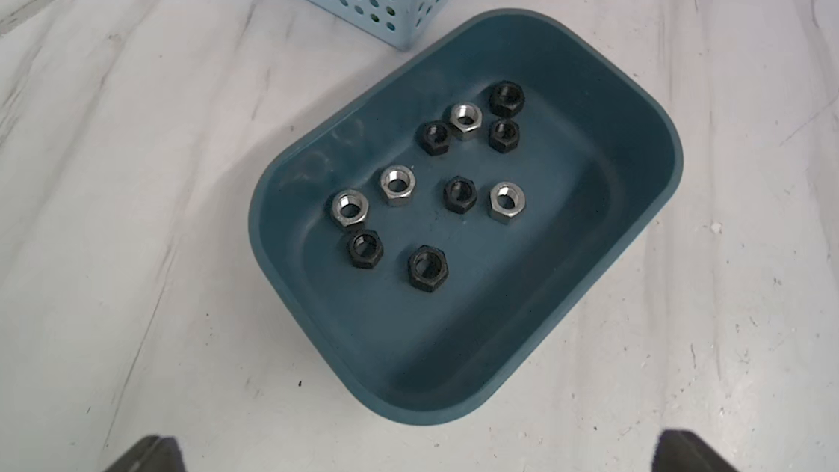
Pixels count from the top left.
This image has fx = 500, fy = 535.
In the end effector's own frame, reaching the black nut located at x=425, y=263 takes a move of 0.02 m to the right, 0.11 m down and 0.19 m forward.
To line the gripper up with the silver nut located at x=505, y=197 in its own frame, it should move 0.08 m to the right and 0.09 m down.
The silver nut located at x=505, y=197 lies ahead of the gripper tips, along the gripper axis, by 0.23 m.
